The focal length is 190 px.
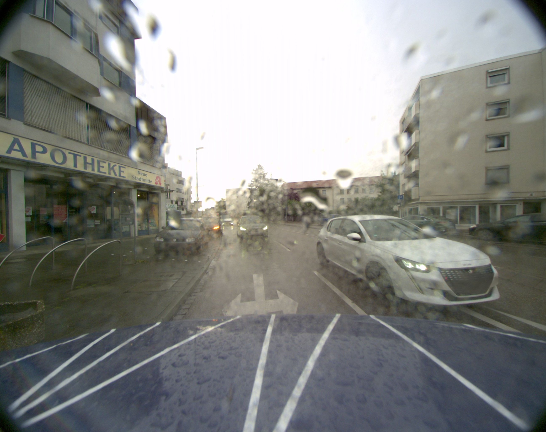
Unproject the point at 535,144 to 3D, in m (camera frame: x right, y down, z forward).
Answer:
(21.02, -5.90, 15.44)

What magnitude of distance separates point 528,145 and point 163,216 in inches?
1166

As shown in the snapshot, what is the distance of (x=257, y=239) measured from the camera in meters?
11.4

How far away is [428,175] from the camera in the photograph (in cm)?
1816

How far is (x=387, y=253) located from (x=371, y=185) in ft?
179

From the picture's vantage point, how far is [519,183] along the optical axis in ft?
52.0

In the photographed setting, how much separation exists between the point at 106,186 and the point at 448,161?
2635 centimetres

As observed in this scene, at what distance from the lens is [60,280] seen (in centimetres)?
465

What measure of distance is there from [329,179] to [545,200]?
45.7 metres

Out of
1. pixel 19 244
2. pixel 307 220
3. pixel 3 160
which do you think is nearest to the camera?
pixel 3 160

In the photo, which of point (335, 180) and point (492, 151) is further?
point (335, 180)

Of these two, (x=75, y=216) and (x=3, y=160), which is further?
(x=75, y=216)

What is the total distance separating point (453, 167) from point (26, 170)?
91.3 feet

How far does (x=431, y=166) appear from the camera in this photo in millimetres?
18051

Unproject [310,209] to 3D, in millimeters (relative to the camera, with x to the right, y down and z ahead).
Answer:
(7249, -1644, 38161)

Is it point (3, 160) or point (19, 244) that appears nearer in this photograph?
point (3, 160)

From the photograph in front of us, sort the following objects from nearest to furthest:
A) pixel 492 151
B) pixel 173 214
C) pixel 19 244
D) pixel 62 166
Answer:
1. pixel 19 244
2. pixel 62 166
3. pixel 492 151
4. pixel 173 214

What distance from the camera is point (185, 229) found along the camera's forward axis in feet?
33.1

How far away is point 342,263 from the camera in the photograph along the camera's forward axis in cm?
439

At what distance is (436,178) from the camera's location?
58.8 ft

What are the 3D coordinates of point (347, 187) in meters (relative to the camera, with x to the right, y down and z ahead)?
(20.37, -8.58, 53.62)

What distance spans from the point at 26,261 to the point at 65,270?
2321 millimetres

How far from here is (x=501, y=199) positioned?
16.0 m
